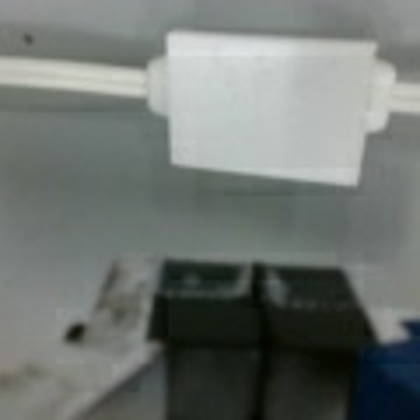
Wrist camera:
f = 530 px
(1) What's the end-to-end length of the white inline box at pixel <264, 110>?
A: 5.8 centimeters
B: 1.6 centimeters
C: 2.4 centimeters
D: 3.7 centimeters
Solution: A
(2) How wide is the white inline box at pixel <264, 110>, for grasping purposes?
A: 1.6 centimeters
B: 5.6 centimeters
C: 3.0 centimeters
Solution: C
